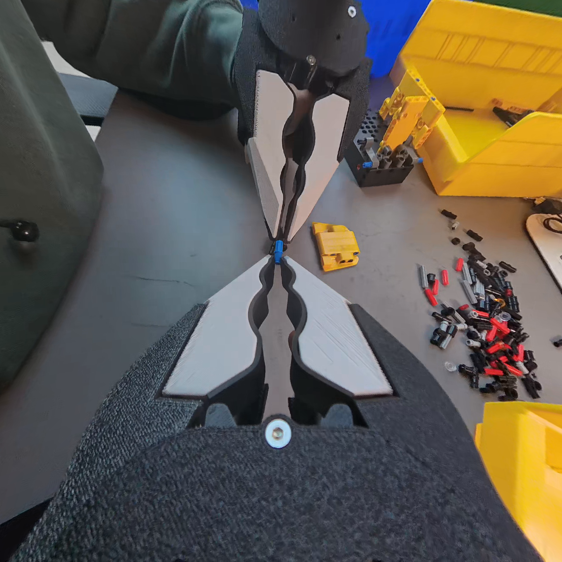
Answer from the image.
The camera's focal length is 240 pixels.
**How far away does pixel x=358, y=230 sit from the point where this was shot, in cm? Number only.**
24.4

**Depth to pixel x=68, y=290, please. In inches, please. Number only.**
7.0

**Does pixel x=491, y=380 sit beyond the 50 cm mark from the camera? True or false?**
false

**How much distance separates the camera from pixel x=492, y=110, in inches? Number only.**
14.7

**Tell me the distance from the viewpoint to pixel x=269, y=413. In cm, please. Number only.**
16.4

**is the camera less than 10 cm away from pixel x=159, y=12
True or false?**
false

